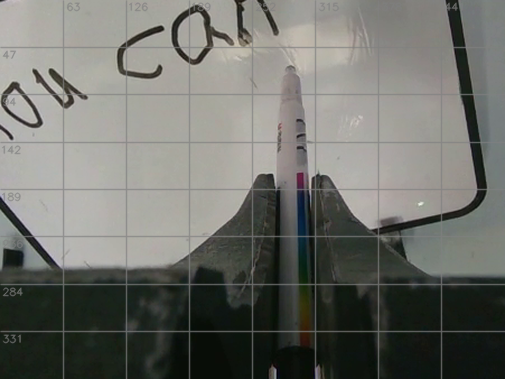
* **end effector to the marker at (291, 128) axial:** 0.020 meters
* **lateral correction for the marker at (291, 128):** Left: 0.002 meters
